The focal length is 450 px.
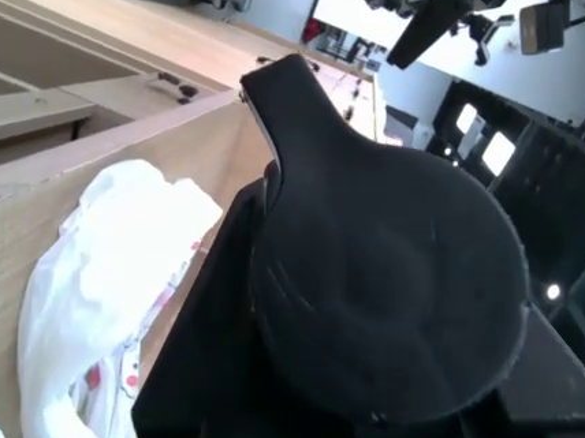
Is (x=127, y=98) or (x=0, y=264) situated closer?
(x=0, y=264)

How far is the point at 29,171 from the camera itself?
29.1 centimetres

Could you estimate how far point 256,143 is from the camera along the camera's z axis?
2.718 feet

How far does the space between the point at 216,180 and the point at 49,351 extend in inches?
21.34

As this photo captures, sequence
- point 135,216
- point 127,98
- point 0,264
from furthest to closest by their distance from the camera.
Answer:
point 127,98, point 135,216, point 0,264

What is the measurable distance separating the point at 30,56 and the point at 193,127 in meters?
0.427

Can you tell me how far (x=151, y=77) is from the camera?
67.0 cm

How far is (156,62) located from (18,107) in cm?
43.6

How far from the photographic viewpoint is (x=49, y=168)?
0.306 metres

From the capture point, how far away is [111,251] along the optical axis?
0.322 meters

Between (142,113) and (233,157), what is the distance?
12.65 inches

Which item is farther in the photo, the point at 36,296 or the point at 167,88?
the point at 167,88

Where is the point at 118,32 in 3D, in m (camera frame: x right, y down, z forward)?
(-0.336, -0.363, 0.861)

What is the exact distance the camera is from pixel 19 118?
40.0 cm

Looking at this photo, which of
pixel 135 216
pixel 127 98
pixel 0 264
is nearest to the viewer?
pixel 0 264

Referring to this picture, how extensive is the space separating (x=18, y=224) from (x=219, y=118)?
412 millimetres

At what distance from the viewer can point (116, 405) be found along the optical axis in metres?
0.511

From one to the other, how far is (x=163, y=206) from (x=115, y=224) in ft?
0.162

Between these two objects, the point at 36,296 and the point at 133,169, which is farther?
the point at 133,169

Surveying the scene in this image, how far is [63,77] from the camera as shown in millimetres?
774

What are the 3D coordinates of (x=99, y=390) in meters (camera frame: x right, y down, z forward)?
(-0.221, 0.197, 0.512)

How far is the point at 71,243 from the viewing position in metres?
0.313

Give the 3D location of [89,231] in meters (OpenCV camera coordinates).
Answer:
(-0.145, 0.008, 0.320)
